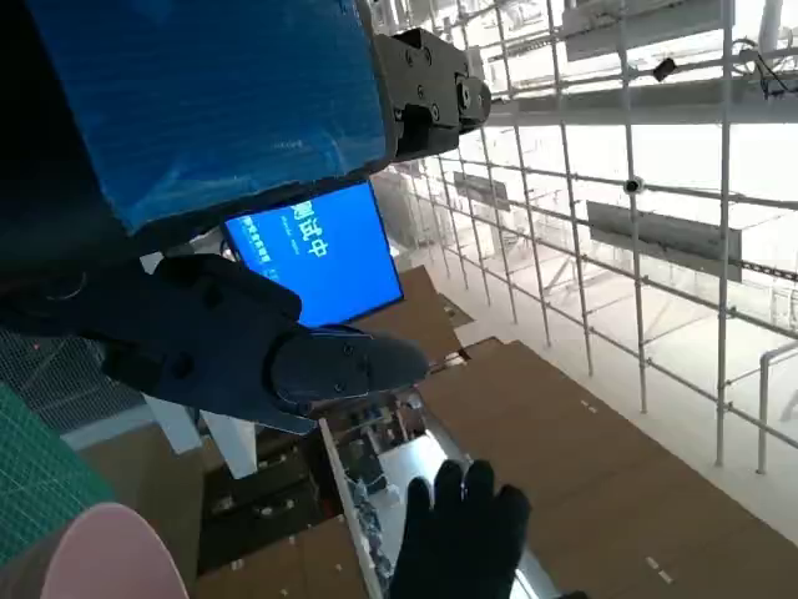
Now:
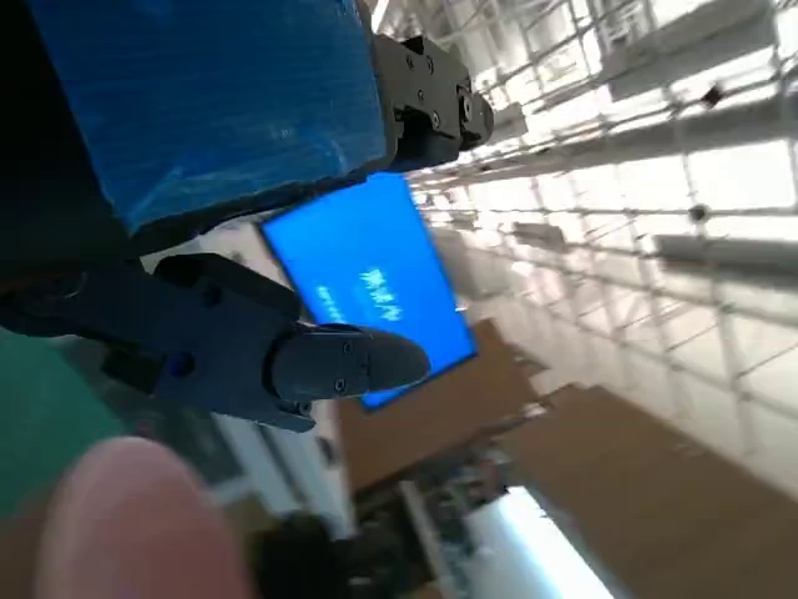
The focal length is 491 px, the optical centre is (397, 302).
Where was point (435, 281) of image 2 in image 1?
[369, 220]
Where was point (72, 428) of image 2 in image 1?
out of view
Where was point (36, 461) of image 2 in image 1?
out of view
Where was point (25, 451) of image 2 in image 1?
out of view
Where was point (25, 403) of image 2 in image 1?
out of view
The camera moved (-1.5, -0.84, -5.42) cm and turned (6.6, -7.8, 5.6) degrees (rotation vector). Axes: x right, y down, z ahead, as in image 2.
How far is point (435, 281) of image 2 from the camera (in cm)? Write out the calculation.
Match in image 1: (369, 220)
Lens distortion: small
Without the rotation = (369, 220) rotated by (-6.6, 7.8, -5.6) degrees = (431, 277)
Shift in x = 431 − 435 = -4 px, too small to triangulate
Depth ≈ 128.6 cm
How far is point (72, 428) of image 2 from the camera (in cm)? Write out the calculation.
Match in image 1: out of view, so can't triangulate
Depth ≈ 38.7 cm
